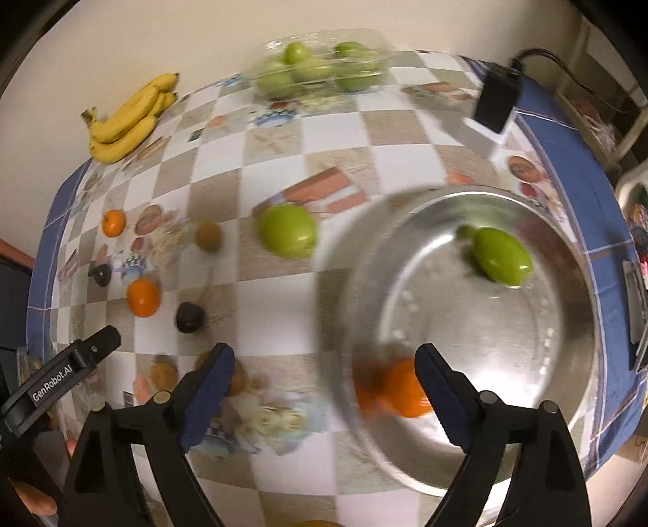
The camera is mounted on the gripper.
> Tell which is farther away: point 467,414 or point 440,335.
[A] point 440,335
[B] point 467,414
[A] point 440,335
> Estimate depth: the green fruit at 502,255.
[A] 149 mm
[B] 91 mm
[A] 149 mm
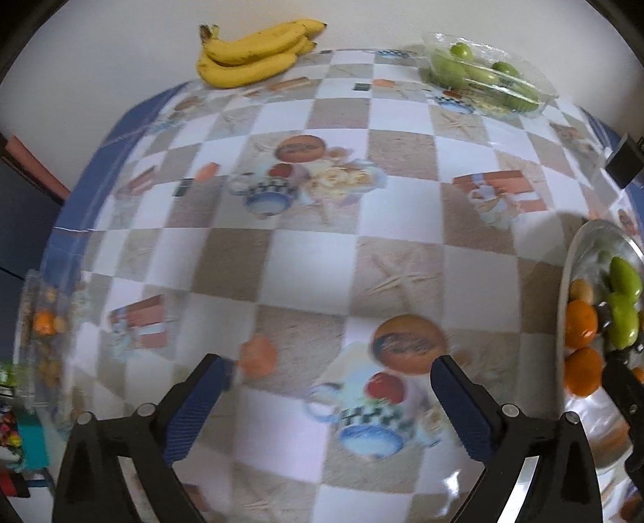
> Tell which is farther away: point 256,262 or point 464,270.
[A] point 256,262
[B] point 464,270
[A] point 256,262
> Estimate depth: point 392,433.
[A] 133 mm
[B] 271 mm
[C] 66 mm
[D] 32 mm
[A] 133 mm
